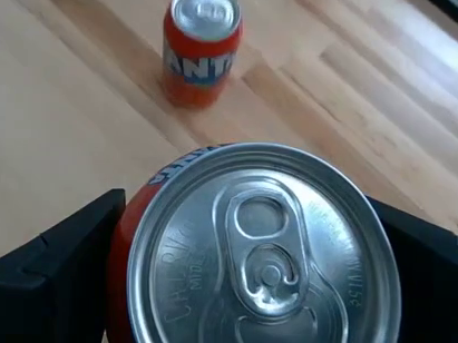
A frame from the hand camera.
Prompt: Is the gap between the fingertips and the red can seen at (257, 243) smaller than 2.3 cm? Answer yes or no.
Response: no

